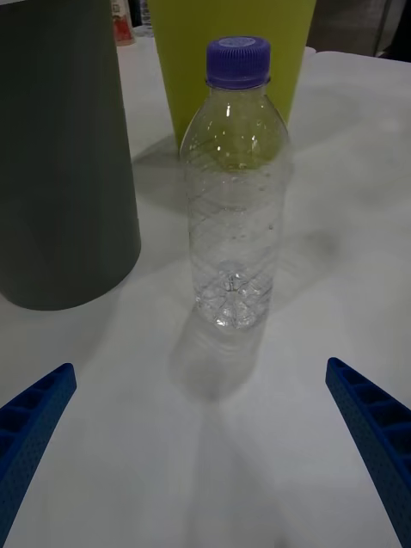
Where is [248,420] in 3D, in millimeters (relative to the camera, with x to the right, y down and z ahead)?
(31, 104, 239)

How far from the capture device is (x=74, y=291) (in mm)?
302

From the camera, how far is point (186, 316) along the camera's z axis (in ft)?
0.994

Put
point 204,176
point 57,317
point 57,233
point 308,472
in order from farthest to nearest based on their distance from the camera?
point 57,317, point 57,233, point 308,472, point 204,176

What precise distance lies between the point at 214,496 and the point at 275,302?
0.162 metres

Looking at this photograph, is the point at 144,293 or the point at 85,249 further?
the point at 144,293

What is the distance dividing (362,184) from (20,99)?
0.386m

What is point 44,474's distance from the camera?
8.74 inches

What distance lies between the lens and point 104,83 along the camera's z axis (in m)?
0.215

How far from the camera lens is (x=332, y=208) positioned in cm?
39.6

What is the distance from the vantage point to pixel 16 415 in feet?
0.362

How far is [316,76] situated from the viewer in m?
0.678

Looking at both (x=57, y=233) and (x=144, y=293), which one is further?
(x=144, y=293)

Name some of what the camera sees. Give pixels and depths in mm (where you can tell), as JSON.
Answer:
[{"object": "clear plastic bottle", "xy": [235, 201]}, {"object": "gray bin", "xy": [59, 153], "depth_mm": 213}, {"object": "green bin", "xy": [184, 58], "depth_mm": 364}]

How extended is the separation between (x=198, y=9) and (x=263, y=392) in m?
0.348

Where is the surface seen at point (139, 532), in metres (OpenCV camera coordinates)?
(-0.039, 0.154, 0.198)

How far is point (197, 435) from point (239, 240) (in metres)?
0.138

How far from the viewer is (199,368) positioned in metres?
0.268
